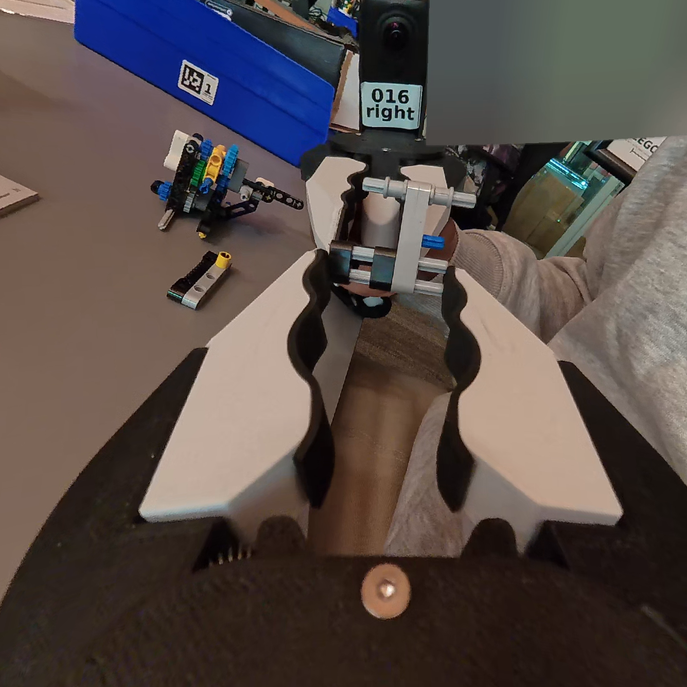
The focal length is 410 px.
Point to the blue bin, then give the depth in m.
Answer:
(198, 50), 0.437 m

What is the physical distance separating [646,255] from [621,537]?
0.661 feet

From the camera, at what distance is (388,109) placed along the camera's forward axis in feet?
0.852

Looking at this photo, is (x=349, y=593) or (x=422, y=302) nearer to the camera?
(x=349, y=593)

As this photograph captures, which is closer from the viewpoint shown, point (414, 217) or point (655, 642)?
point (655, 642)

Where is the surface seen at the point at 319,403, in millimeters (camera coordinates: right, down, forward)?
(-4, 11, 84)

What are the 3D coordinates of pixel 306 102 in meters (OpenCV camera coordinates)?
(-0.037, -0.268, 0.444)

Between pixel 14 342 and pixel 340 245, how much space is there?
0.140 metres

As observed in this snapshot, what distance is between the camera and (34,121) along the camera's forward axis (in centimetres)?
31.0

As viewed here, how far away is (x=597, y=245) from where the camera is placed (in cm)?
31.5

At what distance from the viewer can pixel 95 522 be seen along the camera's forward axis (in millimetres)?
69

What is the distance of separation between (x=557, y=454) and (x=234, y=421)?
0.058 m

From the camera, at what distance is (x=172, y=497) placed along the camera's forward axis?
70 mm

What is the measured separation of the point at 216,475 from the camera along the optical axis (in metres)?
0.073

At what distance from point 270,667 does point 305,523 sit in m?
0.125

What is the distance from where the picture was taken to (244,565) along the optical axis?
5.7 centimetres

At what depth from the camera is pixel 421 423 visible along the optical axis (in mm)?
249

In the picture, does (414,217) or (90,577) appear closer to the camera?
(90,577)
